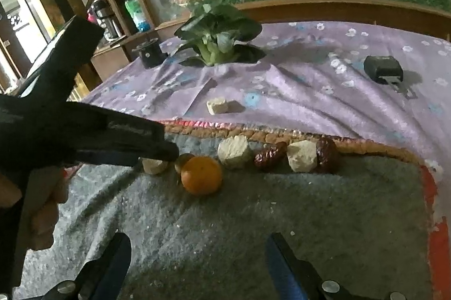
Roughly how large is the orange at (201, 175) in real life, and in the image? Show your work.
Physical size ≈ 3.2 cm
Opposite edges: (181, 175), (222, 175)
Size in the image = 222 - 181 = 41 px
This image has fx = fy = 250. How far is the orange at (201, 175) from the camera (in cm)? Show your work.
Distance = focal length × physical size / size in the image = 250 × 3.2 / 41 = 19.5 cm
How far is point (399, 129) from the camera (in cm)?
17.5
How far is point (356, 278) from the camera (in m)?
0.113
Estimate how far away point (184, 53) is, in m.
0.547
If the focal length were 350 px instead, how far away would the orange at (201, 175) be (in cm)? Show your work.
Distance = focal length × physical size / size in the image = 350 × 3.2 / 41 = 27.3 cm
